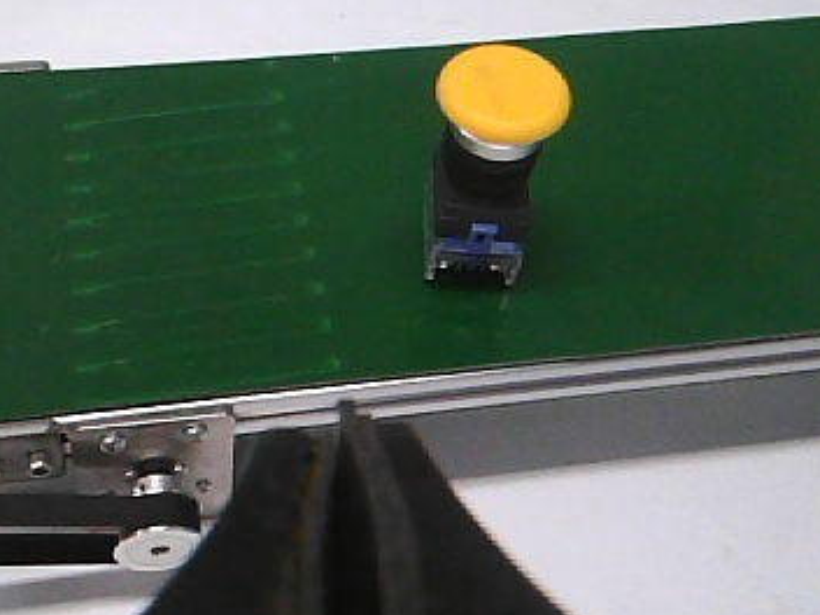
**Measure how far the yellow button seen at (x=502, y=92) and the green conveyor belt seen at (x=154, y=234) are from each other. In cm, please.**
Approximately 12.8 cm

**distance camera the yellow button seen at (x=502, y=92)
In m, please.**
Approximately 0.330 m

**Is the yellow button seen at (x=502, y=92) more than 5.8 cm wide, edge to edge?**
No

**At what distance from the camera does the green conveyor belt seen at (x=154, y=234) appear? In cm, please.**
Approximately 38.5 cm

